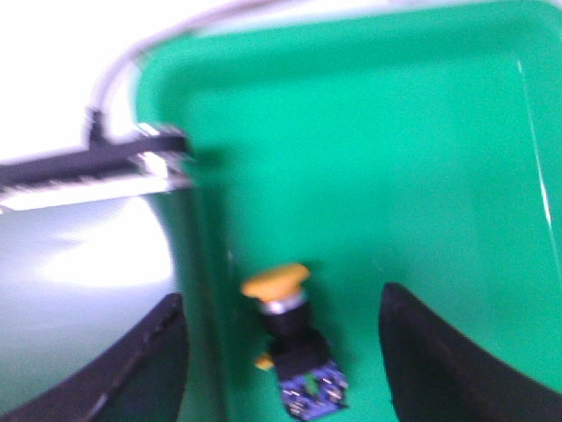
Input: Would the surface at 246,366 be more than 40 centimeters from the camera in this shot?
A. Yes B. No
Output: B
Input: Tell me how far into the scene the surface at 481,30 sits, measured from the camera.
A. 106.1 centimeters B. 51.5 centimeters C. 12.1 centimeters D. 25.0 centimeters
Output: D
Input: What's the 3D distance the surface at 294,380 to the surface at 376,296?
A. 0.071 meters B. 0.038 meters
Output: A
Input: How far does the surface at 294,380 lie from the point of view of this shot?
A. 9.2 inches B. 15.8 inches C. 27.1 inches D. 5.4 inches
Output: A
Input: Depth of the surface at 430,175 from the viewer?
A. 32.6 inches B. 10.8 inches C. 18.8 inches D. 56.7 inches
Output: B
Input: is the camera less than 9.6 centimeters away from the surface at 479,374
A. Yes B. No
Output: A
